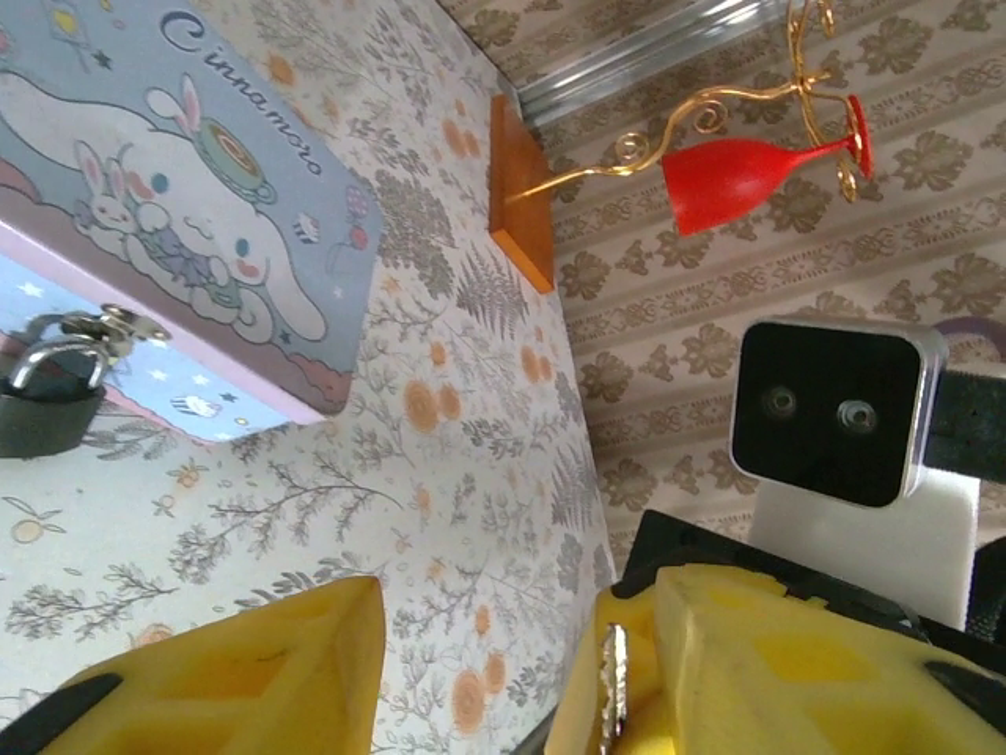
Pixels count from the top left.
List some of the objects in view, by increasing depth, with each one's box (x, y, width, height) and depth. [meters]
1. black padlock: [0, 335, 110, 124]; 0.201 m
2. blue Cinnamoroll box: [0, 0, 384, 442]; 0.201 m
3. red wine glass: [662, 98, 210, 138]; 0.557 m
4. gold metal glass holder: [506, 0, 359, 203]; 0.807 m

